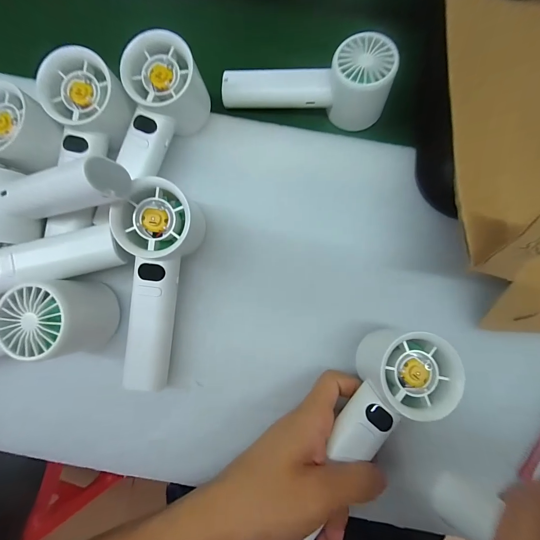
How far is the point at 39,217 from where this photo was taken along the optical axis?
0.744ft

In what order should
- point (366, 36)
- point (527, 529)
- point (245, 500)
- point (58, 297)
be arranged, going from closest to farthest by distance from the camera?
1. point (527, 529)
2. point (245, 500)
3. point (58, 297)
4. point (366, 36)

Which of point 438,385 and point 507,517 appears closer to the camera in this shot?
point 507,517

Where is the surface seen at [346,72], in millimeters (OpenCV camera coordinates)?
(63, -164, 235)

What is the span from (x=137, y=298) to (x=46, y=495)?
61.6cm

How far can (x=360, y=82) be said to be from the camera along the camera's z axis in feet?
0.772

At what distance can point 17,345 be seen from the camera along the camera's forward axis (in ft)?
0.627

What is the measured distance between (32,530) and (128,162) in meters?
0.723

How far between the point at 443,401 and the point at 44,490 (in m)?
0.726

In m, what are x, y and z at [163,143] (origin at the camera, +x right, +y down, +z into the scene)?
(-0.089, -0.105, 0.236)

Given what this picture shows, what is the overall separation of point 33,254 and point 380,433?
28.2cm

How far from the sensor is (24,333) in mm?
191

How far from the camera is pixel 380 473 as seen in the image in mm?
191

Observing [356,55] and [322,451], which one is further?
[356,55]

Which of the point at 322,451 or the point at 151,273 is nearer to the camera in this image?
the point at 322,451

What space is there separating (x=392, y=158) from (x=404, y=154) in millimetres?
11

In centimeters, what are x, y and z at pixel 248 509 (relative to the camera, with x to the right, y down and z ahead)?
(-1.2, 13.7, 16.2)

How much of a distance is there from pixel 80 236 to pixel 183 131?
4.89 inches

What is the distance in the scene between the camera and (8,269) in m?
0.209

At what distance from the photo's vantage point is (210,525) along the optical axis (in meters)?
0.156

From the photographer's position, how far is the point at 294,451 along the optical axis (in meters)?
0.179

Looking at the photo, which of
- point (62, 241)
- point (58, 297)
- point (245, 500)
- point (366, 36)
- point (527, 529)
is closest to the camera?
point (527, 529)

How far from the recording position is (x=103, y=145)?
0.779 feet
